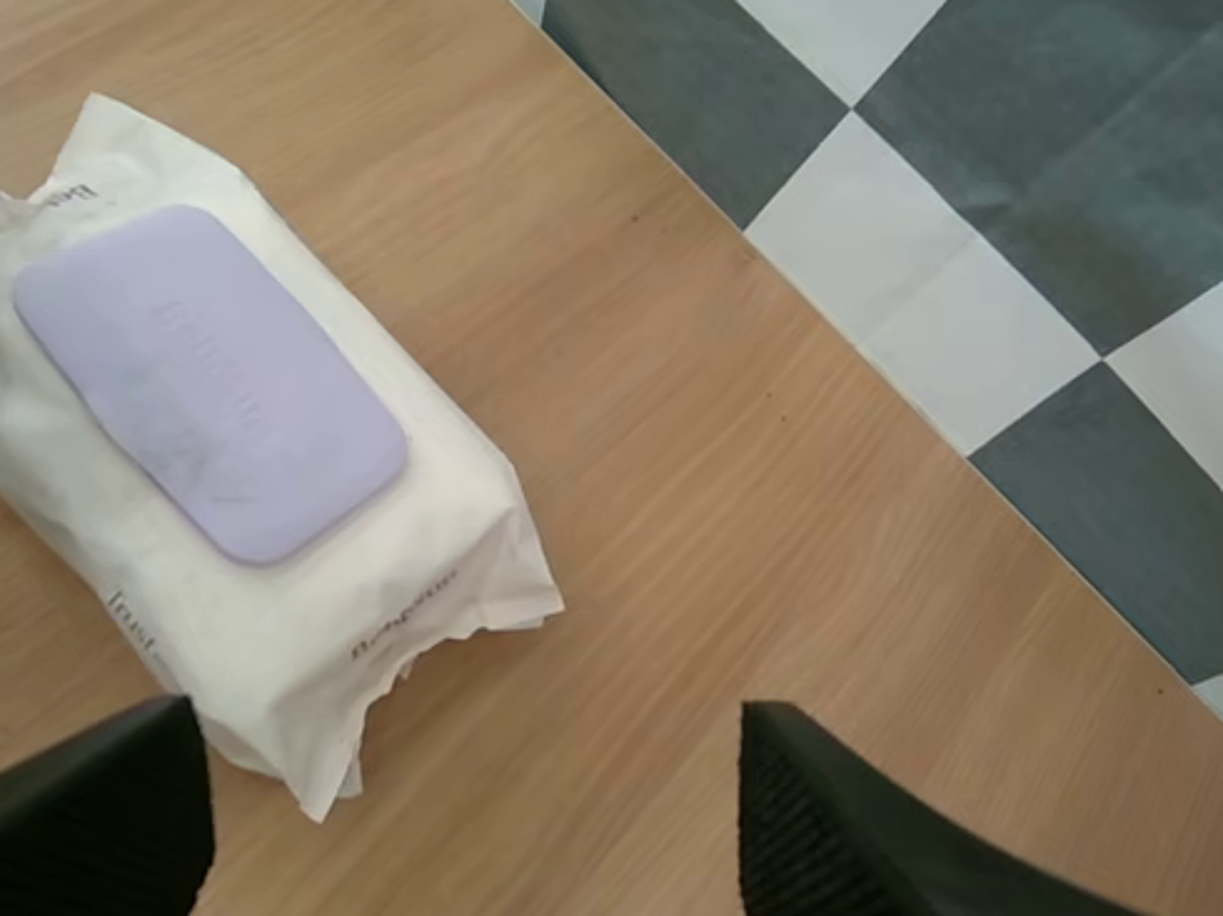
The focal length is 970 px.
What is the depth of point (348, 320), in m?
0.311
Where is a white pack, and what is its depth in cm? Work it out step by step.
Pixel: (285, 652)
Endpoints: (46, 540), (337, 286)
Size in the image = √((337 - 46)² + (540 - 286)²) = 386 px
Physical size ≈ 11.6 cm
Depth = focal length · physical size / size in the image = 970 · 11.6 / 386 = 29.2 cm
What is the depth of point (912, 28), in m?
0.395
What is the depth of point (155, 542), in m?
0.260
